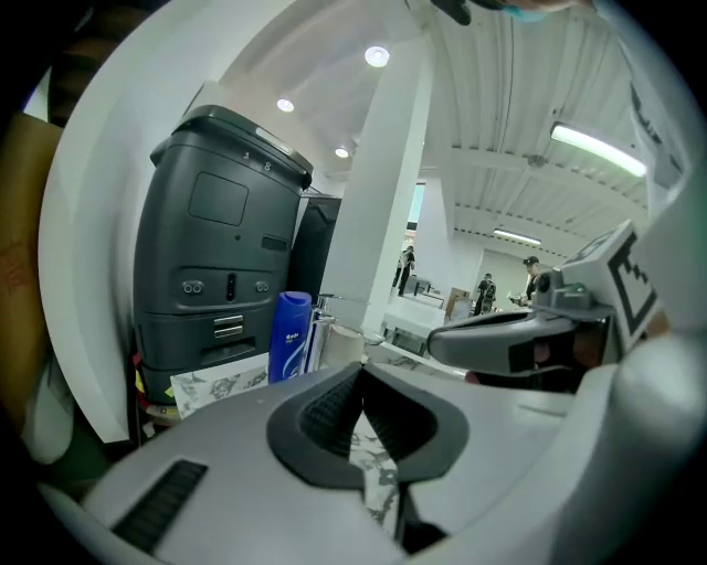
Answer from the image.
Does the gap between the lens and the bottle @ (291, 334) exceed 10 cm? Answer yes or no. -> yes
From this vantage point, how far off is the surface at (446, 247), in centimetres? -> 516.4
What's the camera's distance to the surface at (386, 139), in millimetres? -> 560
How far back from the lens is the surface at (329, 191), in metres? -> 6.474
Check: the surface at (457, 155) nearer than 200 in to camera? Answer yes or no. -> yes
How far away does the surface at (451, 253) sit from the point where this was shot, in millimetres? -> 5097
